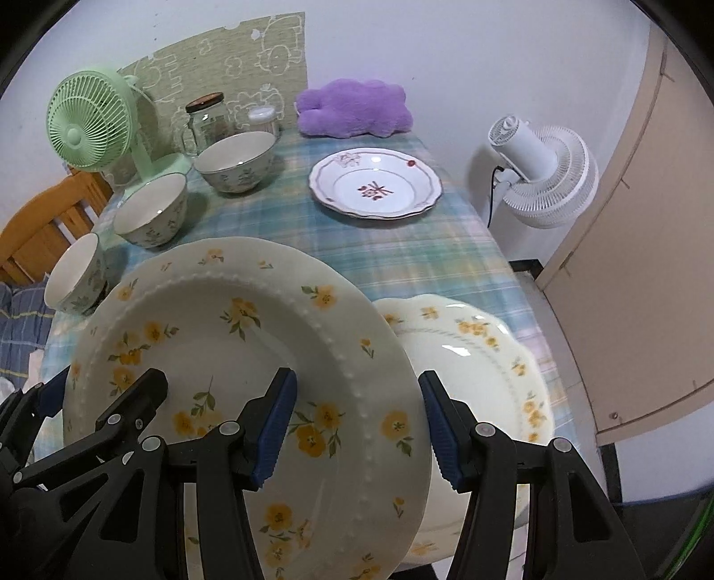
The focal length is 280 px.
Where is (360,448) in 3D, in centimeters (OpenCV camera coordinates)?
(0.2, 5.4, 9.4)

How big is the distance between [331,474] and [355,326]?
0.065m

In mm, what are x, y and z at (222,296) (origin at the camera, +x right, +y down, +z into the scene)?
(-66, -4, 126)

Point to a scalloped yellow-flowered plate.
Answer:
(481, 356)

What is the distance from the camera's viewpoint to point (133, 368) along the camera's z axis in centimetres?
11.9

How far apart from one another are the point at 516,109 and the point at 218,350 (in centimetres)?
83.0

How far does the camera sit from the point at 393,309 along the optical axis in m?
0.228

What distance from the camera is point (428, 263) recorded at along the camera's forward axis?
0.296 metres

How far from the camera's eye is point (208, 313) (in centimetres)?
12.9

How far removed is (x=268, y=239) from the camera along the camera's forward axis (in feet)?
1.032

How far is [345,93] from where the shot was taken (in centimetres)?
40.3

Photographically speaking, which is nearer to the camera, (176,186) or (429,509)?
(429,509)

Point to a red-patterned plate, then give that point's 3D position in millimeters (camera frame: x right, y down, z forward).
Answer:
(375,183), at (30, -175, 367)

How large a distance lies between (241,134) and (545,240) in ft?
4.068

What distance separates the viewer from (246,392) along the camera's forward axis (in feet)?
0.409

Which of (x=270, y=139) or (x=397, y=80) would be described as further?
(x=397, y=80)

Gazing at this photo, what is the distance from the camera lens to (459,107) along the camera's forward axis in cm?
50.4

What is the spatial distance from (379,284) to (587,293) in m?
1.123

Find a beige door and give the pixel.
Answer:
(624,267)

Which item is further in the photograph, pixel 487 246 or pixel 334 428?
pixel 487 246
